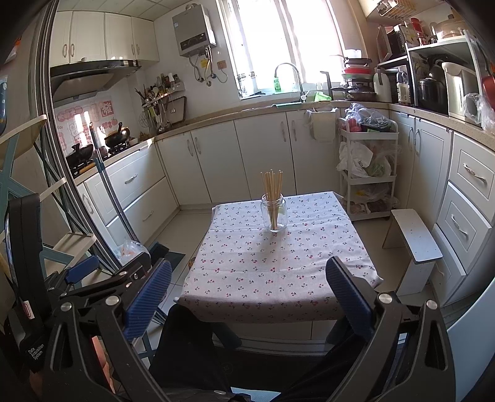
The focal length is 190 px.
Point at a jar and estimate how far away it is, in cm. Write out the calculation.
Location: (274, 211)
Edge pixels: (261, 214), (286, 212)
Apparent size = √((286 − 261)² + (214 − 212)²) = 25 px
Actual size ≈ 8.3 cm
Depth = focal length × actual size ÷ apparent size = 190 × 8.3 ÷ 25 = 63.1 cm
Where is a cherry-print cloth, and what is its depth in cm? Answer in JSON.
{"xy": [250, 274], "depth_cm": 49.3}
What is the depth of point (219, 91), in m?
1.618
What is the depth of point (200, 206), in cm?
175.9
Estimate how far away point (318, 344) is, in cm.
59.4
